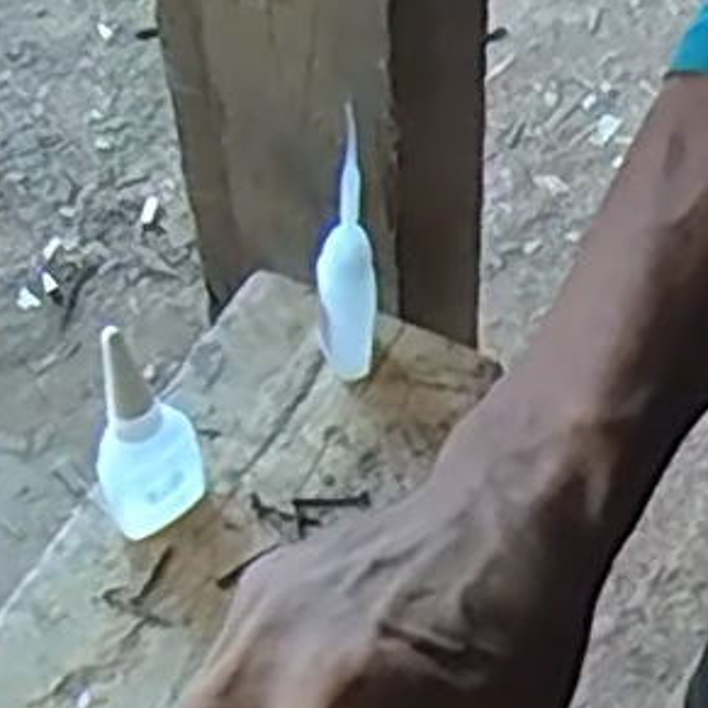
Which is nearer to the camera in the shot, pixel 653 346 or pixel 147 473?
pixel 653 346

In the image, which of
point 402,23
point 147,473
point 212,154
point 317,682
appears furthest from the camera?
point 212,154

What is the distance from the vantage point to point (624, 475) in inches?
16.00

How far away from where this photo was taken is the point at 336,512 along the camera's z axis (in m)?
0.513

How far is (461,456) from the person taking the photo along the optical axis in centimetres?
42.5

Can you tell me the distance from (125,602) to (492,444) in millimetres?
148

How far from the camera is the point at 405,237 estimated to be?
63.3 centimetres

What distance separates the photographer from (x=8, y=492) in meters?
1.554

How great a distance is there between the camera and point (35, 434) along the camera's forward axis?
160.4 centimetres

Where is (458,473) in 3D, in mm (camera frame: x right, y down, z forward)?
(29, 33, 420)

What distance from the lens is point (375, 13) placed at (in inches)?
21.01

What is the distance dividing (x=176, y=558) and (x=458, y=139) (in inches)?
9.08

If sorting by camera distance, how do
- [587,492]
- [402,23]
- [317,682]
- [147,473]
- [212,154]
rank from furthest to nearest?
[212,154]
[402,23]
[147,473]
[587,492]
[317,682]

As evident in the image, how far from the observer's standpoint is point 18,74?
1.951 meters

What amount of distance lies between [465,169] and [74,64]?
4.618 ft

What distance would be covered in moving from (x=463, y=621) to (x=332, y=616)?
0.034m

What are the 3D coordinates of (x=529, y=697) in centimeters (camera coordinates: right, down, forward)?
(4.4, 8.7, 38.6)

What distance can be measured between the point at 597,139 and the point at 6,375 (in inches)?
29.75

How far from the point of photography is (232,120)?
0.619m

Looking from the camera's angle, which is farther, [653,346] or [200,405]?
[200,405]

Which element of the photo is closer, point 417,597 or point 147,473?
point 417,597

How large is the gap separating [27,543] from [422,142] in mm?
1011

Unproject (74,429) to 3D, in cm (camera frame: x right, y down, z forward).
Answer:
(-29.3, 7.8, 156.4)
